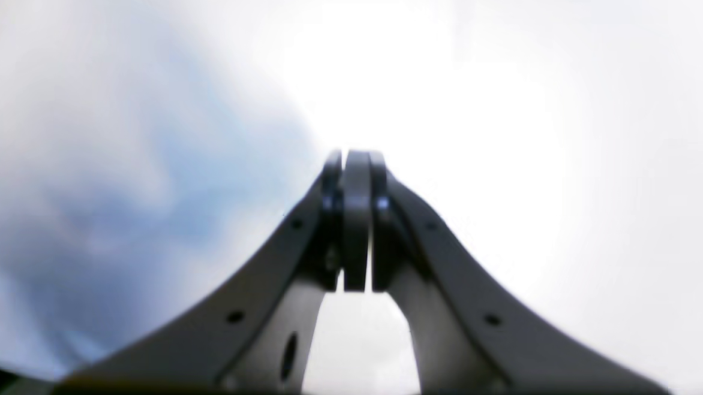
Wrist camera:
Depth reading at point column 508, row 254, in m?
0.199
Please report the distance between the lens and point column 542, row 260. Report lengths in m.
0.200
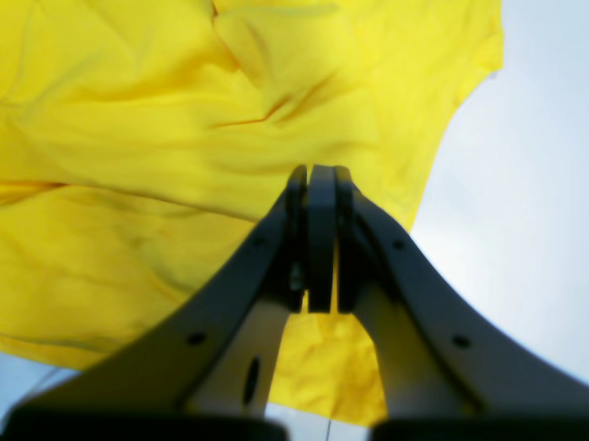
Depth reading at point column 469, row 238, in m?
0.168
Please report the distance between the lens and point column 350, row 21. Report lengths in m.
0.158
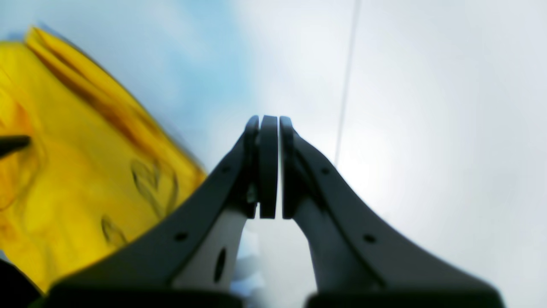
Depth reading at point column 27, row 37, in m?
0.207
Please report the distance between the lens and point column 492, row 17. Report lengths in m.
0.179
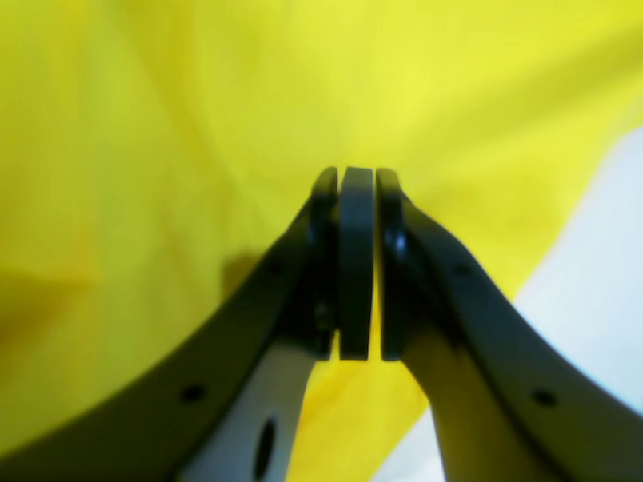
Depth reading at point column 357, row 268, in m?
0.089
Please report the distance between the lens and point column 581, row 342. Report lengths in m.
0.148
